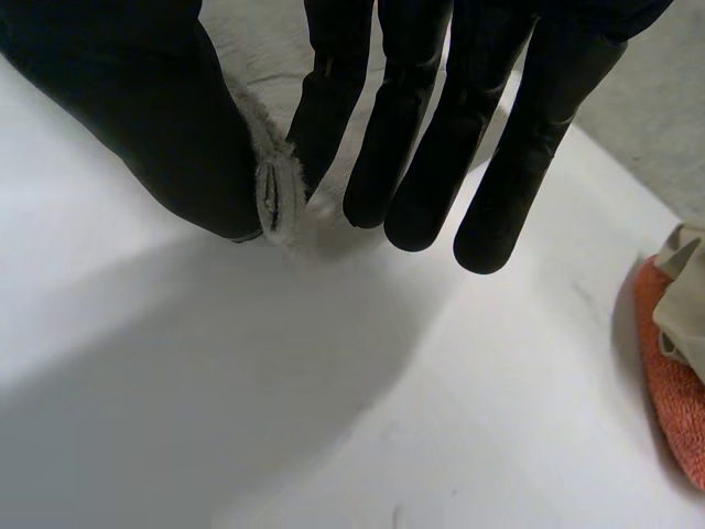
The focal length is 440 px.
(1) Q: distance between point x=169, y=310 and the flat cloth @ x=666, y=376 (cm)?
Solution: Estimated: 24.6 cm.
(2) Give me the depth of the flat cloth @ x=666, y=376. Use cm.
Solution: About 22.6 cm from the camera.
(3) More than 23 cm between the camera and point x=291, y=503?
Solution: No.
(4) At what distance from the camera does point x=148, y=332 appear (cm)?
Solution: Looks like 12.9 cm.
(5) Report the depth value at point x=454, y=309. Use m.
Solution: Somewhere near 0.205 m.
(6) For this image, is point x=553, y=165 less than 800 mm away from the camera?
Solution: Yes.
